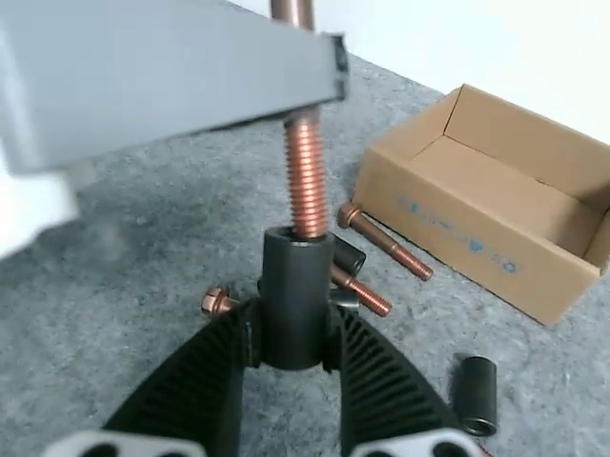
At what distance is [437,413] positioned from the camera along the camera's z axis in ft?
0.269

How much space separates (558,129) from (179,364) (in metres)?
0.335

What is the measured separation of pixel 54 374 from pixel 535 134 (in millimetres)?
357

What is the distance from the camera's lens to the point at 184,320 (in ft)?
0.754

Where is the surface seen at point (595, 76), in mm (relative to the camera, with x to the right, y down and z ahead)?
(241, -132, 372)

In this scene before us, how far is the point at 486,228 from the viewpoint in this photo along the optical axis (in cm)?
24.5

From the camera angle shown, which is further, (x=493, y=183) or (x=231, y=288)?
(x=493, y=183)

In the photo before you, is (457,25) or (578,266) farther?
(457,25)

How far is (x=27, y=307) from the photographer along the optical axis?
8.83 inches

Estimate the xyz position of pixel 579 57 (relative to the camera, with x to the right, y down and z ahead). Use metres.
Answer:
(0.227, -0.149, 0.372)

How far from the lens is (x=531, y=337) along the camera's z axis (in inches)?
9.82

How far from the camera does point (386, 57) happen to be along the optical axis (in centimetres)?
48.0

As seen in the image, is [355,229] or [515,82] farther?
[515,82]

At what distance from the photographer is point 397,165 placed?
265 mm

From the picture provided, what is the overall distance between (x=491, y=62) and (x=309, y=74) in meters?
0.385

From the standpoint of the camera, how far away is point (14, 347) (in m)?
0.208

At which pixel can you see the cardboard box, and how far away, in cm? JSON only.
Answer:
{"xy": [448, 238], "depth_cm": 26.7}

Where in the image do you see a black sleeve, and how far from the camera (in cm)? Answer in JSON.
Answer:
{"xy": [294, 277], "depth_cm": 11.2}

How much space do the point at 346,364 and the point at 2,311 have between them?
20.8 centimetres
